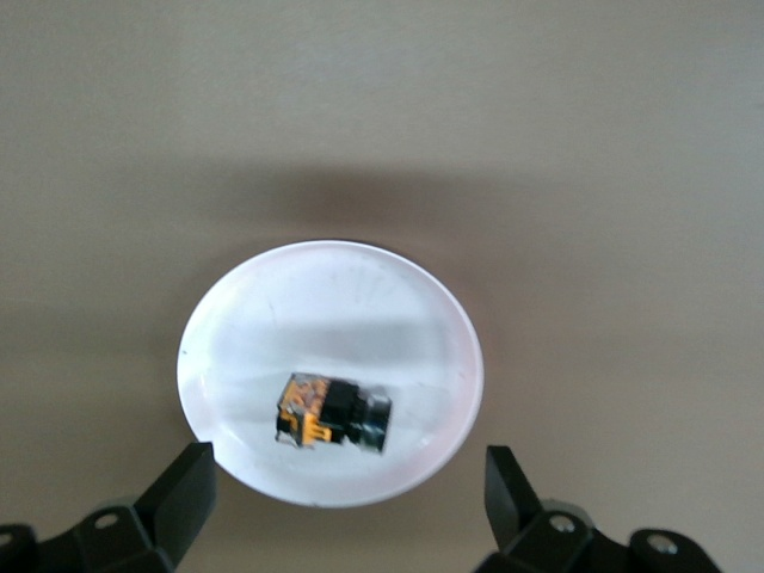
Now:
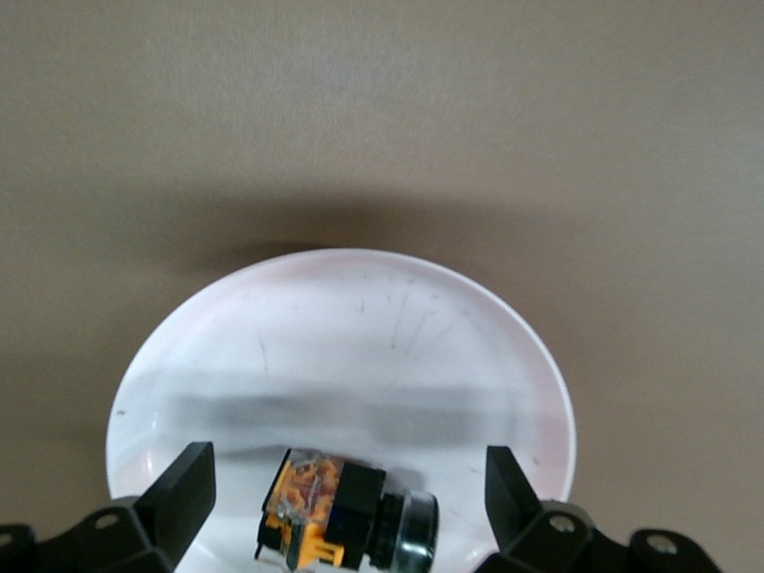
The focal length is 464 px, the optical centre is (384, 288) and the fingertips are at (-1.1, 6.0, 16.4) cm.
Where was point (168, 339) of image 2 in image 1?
[209, 306]
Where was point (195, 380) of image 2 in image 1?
[229, 330]
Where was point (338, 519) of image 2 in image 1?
[326, 413]
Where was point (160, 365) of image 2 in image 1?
[206, 322]
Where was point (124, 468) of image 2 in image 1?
[188, 390]
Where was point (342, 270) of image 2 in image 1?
[319, 253]
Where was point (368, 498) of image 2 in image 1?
[345, 401]
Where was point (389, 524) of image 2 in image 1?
[359, 415]
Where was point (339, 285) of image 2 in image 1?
[318, 263]
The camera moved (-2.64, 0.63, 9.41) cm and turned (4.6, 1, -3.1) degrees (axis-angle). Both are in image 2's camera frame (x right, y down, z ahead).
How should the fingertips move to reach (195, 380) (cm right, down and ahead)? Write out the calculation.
In image 1: (229, 330)
Lens distortion: small
Without the rotation = (229, 330) rotated by (-4.6, -1, 3.1) degrees = (215, 359)
Disparity in y = 359 - 380 = -21 px
Pixels from centre = 359 - 288 = 71 px
Depth = (focal length * move down - pixels from centre * move ahead) / disparity = (464 * 0.63 - 71 * 9.41) / (-21) = (292.32 - 668.11) / (-21) = -375.79 / (-21) = 17.9 cm
Right of the camera = (x - centre x) * depth / focal length = (195 - 384) * 17.9 / 464 = -7.3 cm
Down from the camera = (y - centre y) * depth / focal length = (380 - 288) * 17.9 / 464 = 3.5 cm
From the fingertips = (right, down, depth) - fingertips = (-7.3, 3.5, 17.9) - (-1.1, 6.0, 16.4) = (-6.2, -2.5, 1.5) cm
Would closing now pinch that exact spot? no
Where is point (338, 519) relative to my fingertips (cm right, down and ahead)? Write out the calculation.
In image 1: (326, 413)
Lens distortion: small
Without the rotation = (326, 413) rotated by (-4.6, -1, 3.1) degrees = (308, 451)
Disparity in y = 451 - 519 = -68 px
Pixels from centre = 451 - 288 = 163 px
Depth = (focal length * move down - pixels from centre * move ahead) / disparity = (464 * 0.63 - 163 * 9.41) / (-68) = (292.32 - 1533.83) / (-68) = -1241.51 / (-68) = 18.3 cm
Right of the camera = (x - centre x) * depth / focal length = (338 - 384) * 18.3 / 464 = -1.8 cm
Down from the camera = (y - centre y) * depth / focal length = (519 - 288) * 18.3 / 464 = 9.1 cm
From the fingertips = (right, down, depth) - fingertips = (-1.8, 9.1, 18.3) - (-1.1, 6.0, 16.4) = (-0.7, 3.1, 1.9) cm
Would closing now pinch that exact spot? no
